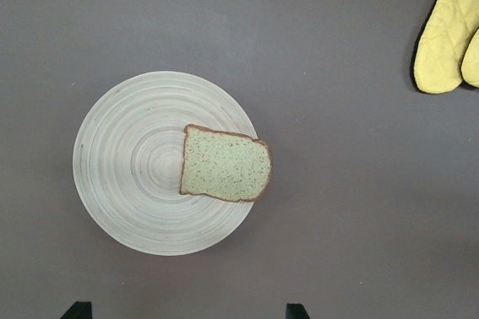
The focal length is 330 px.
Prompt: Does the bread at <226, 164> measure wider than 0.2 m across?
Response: No

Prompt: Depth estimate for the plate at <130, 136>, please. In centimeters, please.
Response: I'd say 53.3 cm.

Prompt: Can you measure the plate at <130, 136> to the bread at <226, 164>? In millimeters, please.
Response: About 164 mm.

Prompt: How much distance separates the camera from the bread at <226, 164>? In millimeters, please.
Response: Close to 520 mm.

